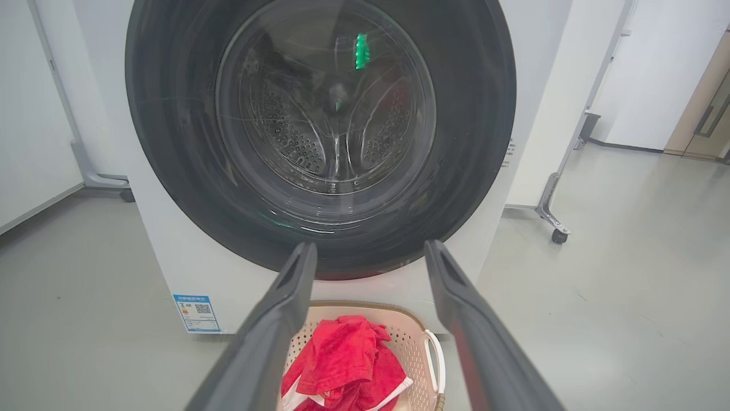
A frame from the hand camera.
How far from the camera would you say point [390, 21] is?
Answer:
319 millimeters
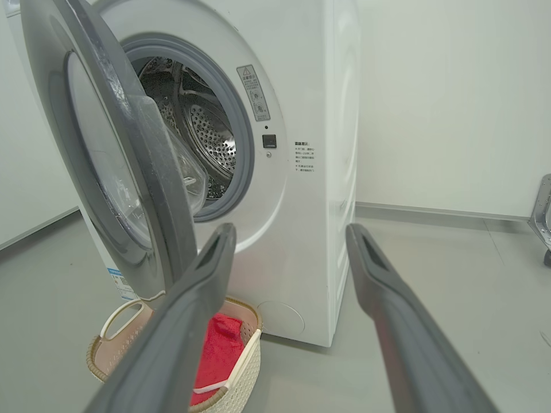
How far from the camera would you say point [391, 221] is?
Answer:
1088 millimeters
